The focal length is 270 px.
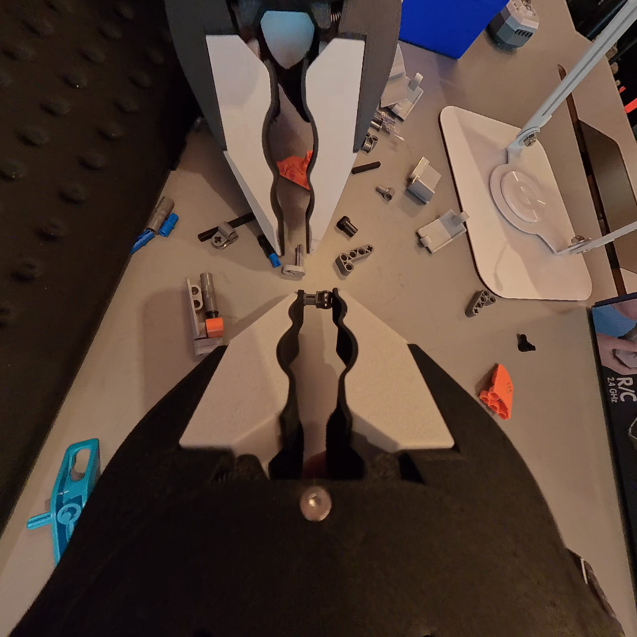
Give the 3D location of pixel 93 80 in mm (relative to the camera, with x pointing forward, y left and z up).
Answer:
(148, 124, 132)

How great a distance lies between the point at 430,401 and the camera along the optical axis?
74mm

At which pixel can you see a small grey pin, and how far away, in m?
[316, 298], 0.142 m

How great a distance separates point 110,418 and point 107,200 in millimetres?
111

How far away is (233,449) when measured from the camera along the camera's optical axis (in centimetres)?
6.2

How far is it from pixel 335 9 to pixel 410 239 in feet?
0.497

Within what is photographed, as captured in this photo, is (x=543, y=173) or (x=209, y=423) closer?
(x=209, y=423)

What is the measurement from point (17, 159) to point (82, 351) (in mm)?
94

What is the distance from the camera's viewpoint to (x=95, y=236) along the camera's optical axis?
5.24 inches

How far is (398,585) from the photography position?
0.132 ft

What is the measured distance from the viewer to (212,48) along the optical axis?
0.368 feet

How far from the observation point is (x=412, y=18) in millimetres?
284

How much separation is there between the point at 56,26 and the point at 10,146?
8.3 centimetres

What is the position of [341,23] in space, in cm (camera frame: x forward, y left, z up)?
(10.9, -0.9, 12.1)

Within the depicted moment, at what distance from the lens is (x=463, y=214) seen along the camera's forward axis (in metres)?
0.226

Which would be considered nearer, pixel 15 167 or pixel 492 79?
pixel 15 167

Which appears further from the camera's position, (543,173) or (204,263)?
(543,173)

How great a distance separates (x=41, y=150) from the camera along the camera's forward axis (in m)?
0.129
